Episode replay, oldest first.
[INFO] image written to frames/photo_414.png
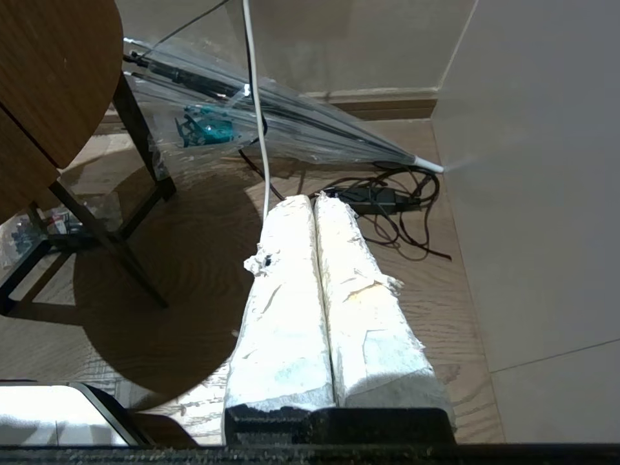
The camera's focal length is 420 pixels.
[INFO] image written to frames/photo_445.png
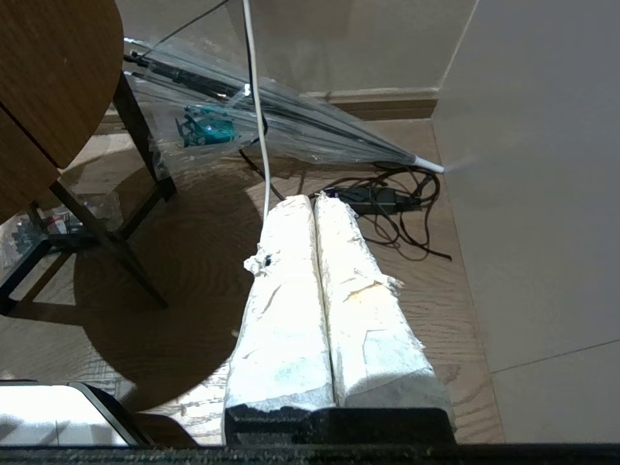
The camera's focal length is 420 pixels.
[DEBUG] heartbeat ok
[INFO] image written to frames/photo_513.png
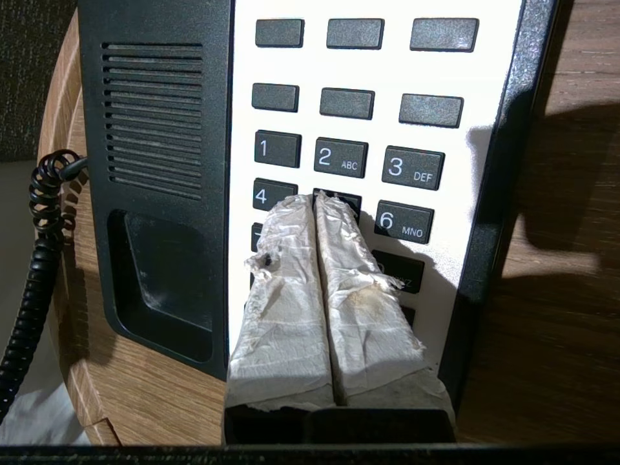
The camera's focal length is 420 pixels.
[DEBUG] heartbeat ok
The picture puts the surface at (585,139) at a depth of 4.6 in.
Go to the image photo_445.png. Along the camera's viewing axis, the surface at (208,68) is 27.5 in out.
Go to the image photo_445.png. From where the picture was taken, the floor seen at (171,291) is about 28.1 in away.
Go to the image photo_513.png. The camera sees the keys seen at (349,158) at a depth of 4.6 in.
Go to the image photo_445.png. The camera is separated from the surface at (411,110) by 34.3 in.
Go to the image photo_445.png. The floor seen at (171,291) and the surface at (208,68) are 15.5 in apart.
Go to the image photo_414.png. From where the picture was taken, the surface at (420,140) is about 34.1 in away.
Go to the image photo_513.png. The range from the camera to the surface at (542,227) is 5.0 in.
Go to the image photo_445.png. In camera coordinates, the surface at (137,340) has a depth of 26.5 in.
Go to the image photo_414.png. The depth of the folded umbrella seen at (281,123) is 30.1 in.
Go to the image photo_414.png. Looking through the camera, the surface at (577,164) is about 17.9 in away.
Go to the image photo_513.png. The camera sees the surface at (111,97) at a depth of 5.9 in.
